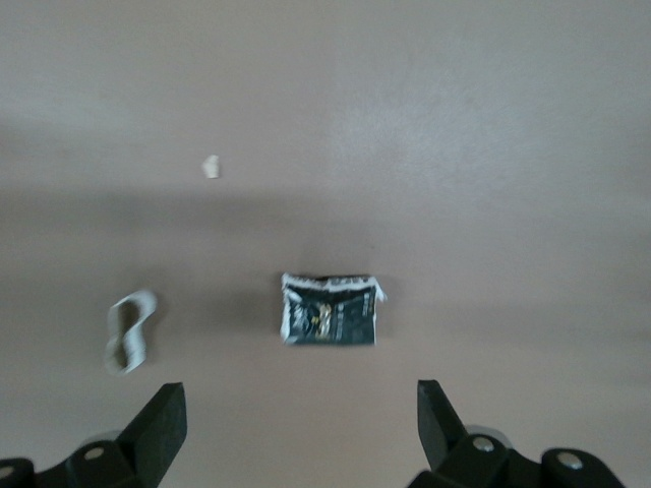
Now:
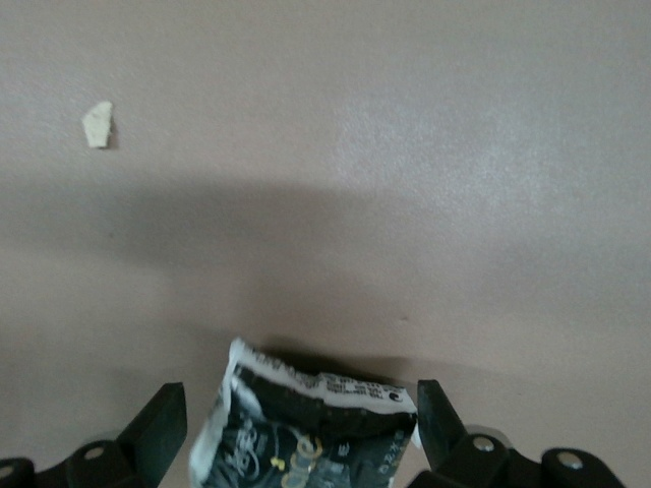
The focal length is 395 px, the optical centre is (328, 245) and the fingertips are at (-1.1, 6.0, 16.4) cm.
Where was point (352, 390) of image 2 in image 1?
[344, 282]
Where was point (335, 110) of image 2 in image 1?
[327, 146]
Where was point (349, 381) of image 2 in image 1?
[343, 279]
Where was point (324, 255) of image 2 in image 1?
[329, 219]
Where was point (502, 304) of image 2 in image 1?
[421, 235]
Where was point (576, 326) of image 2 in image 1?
[460, 243]
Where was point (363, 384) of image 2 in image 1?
[350, 278]
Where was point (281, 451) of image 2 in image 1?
[314, 314]
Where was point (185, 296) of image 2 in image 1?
[261, 248]
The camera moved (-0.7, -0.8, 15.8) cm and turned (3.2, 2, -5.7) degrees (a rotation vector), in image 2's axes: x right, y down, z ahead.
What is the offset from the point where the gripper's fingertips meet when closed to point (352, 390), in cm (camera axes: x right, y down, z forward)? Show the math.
Same point in image 1: (344, 282)
Lens distortion: small
Corrected for the turn = (344, 282) rotated by (-3.2, -2, 5.7) degrees = (325, 305)
Disparity in y = 305 - 390 = -85 px
Pixels from centre = 305 - 245 = 60 px
Depth = (focal length × move down - pixels from centre × move ahead) / disparity = (395 × (-0.8) - 60 × 15.8) / (-85) = (-316 - 948) / (-85) = -1264 / (-85) = 14.9 cm
Right of the camera = (x - centre x) × depth / focal length = (352 - 328) × 14.9 / 395 = 0.9 cm
Down from the camera = (y - centre y) × depth / focal length = (390 - 245) × 14.9 / 395 = 5.5 cm
From the fingertips = (right, down, depth) - fingertips = (0.9, 5.5, 14.9) - (-1.1, 6.0, 16.4) = (2.0, -0.5, -1.5) cm
Between the fingers? yes
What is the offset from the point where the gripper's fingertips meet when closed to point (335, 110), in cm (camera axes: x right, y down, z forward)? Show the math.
Same point in image 1: (327, 146)
Lens distortion: small
Corrected for the turn = (327, 146) rotated by (-3.2, -2, 5.7) degrees = (322, 169)
Disparity in y = 169 - 110 = 59 px
Pixels from centre = 169 - 245 = -76 px
Depth = (focal length × move down - pixels from centre × move ahead) / disparity = (395 × (-0.8) - (-76) × 15.8) / 59 = (-316 - (-1200.8)) / 59 = 884.8 / 59 = 15.0 cm
Right of the camera = (x - centre x) × depth / focal length = (335 - 328) × 15.0 / 395 = 0.3 cm
Down from the camera = (y - centre y) × depth / focal length = (110 - 245) × 15.0 / 395 = -5.1 cm
From the fingertips = (right, down, depth) - fingertips = (0.3, -5.1, 15.0) - (-1.1, 6.0, 16.4) = (1.4, -11.1, -1.4) cm
Between the fingers? no
